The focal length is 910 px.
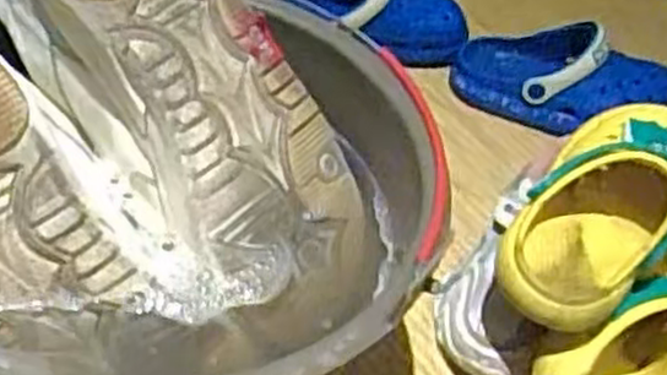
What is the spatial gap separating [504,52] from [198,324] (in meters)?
0.41

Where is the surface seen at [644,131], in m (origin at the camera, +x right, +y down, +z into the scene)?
(0.178, -0.032, 0.531)

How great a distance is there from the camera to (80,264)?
15.80 inches

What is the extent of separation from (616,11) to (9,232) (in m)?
0.66

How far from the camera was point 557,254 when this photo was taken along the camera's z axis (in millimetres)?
506

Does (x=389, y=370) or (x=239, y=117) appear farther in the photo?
(x=389, y=370)

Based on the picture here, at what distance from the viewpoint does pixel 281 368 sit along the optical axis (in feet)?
1.11

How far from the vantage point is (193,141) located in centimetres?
41.4

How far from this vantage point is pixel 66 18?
405 mm

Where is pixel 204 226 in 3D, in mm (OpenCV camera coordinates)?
(-59, 18, 416)

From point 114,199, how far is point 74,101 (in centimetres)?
5.2

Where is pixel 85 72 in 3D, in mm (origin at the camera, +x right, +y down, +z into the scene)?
(-117, -54, 424)

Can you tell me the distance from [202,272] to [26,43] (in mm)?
145

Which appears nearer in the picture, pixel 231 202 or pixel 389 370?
pixel 231 202

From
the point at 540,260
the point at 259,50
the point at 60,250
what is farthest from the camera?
the point at 540,260

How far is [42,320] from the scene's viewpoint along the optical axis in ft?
1.31

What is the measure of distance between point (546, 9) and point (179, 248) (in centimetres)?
56.6

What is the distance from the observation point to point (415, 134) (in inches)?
18.87

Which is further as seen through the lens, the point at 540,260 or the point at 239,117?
the point at 540,260

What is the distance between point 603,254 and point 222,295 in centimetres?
22.3

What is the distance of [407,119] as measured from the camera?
0.48 meters

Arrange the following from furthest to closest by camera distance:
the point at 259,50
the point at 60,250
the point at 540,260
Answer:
the point at 540,260
the point at 259,50
the point at 60,250

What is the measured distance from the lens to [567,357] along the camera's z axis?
492 millimetres
